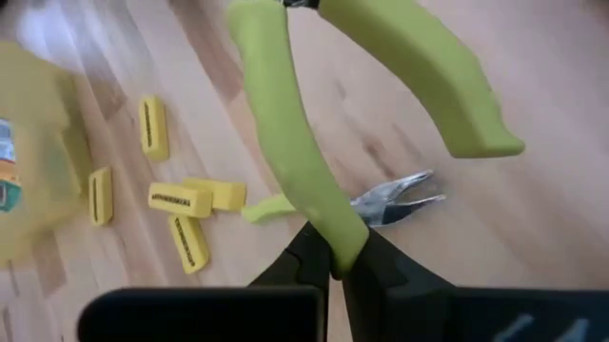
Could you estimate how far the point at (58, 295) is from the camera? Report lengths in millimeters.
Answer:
Around 335 millimeters
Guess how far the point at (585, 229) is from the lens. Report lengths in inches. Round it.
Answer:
Around 6 inches
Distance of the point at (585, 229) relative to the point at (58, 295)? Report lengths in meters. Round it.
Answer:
Around 0.46 meters
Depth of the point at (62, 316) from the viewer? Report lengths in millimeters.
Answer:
Around 330 millimeters
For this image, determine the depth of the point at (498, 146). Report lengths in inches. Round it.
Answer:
Around 4 inches
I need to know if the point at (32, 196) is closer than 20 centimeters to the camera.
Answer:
No
